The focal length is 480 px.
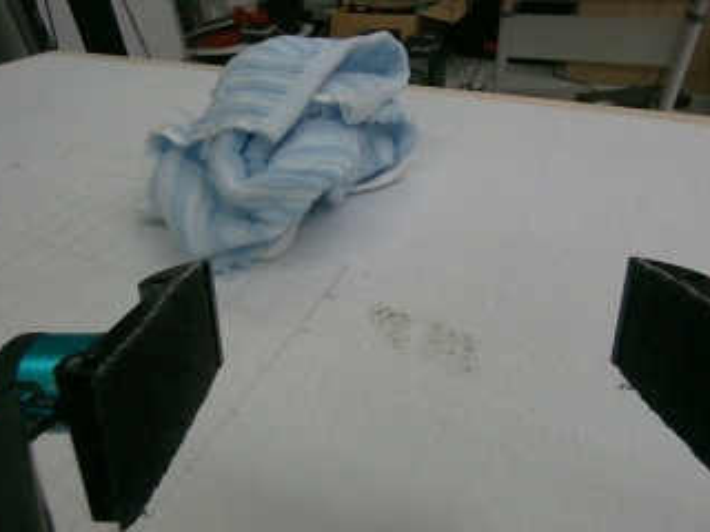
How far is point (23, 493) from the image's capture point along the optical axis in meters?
0.046

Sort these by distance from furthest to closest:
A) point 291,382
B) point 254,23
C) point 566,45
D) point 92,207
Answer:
point 254,23, point 566,45, point 92,207, point 291,382

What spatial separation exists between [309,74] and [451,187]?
112 mm

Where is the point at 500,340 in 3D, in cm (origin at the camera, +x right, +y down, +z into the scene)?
(6.1, 3.1, 20.1)

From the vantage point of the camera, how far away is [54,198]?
324 millimetres

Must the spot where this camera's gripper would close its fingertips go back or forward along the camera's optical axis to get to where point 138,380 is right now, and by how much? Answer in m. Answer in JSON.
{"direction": "back", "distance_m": 0.043}

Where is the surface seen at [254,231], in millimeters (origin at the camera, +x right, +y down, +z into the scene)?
(-49, -17, 234)

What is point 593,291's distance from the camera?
8.71 inches

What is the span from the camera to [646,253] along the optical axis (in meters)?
0.240

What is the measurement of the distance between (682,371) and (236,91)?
0.792 feet

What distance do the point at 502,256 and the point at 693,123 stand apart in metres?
0.245

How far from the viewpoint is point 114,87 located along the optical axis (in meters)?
0.516

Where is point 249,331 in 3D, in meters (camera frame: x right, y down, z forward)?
(-0.046, 0.029, 0.214)

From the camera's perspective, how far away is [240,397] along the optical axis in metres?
0.186

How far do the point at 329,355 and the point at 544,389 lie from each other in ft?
0.279

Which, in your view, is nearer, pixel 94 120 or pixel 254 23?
pixel 94 120

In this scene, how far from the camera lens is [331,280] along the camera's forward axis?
0.785ft

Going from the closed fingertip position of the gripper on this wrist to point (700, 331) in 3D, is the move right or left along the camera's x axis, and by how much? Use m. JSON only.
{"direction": "right", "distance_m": 0.043}

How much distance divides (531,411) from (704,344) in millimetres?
109

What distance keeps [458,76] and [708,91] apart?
105.0 cm

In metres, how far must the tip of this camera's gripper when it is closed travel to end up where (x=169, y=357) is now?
0.054

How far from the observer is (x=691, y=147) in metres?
0.330

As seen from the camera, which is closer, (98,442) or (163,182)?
(98,442)

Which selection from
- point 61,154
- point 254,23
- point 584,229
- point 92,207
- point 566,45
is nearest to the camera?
point 584,229

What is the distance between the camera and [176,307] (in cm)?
8.1

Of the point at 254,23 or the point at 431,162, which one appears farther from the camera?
the point at 254,23

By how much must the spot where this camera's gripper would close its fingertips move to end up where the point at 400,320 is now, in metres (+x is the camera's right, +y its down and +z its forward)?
(0.009, 0.018, 0.102)
